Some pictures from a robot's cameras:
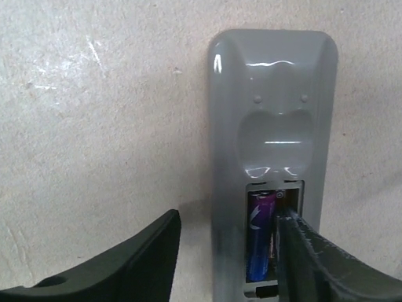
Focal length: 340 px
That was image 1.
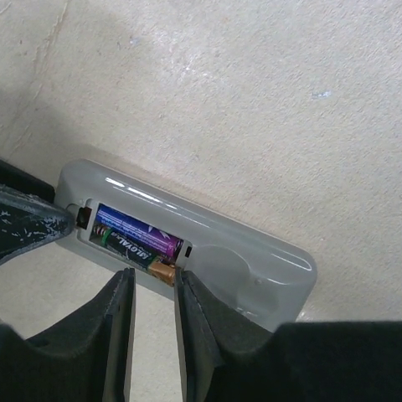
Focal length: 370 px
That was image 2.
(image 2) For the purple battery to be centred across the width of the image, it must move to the right.
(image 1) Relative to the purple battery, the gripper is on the left.
